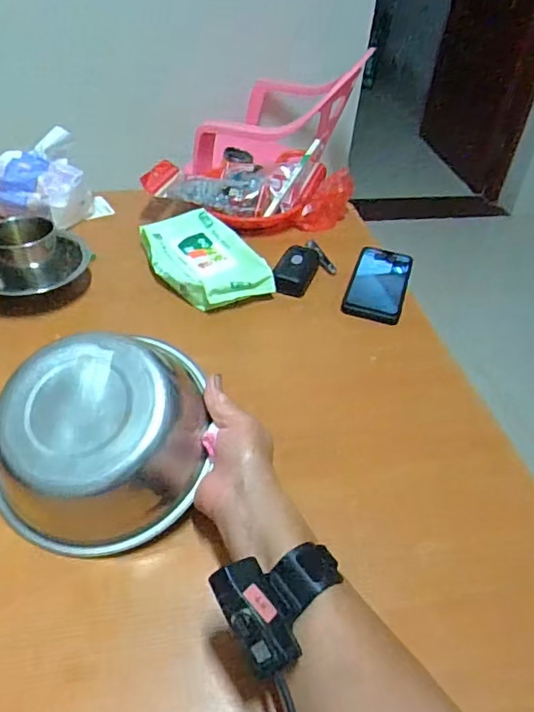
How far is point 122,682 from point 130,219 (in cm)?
67.4

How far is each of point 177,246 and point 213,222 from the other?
0.072 m

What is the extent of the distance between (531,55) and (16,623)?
272.8 cm

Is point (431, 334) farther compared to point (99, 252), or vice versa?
point (99, 252)

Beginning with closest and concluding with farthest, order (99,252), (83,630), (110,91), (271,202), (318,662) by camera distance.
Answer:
(318,662) → (83,630) → (99,252) → (271,202) → (110,91)

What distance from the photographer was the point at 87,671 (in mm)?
405

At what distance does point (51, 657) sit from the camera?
41.1 cm

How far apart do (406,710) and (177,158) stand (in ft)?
6.614

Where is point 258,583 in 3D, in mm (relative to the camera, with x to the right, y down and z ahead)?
(-5, 154, 376)

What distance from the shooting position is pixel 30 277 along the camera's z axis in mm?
704

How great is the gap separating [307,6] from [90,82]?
747 millimetres

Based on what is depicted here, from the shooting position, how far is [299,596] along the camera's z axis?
379 mm

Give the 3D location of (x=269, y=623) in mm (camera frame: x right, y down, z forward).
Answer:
(2, 169, 351)

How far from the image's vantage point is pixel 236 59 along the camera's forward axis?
189.0cm

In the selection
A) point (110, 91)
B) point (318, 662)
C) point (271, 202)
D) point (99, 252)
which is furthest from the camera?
point (110, 91)

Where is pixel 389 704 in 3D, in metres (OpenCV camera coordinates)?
(0.074, 0.212, 0.337)

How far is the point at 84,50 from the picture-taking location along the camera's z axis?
1.799 metres

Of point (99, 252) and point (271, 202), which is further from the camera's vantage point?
point (271, 202)

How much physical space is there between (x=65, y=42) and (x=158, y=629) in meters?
1.888

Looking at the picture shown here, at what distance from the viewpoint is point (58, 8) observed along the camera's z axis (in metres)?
1.714

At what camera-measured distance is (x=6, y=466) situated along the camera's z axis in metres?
0.440

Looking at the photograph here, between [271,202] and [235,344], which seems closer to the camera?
[235,344]

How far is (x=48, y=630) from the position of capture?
42.4cm
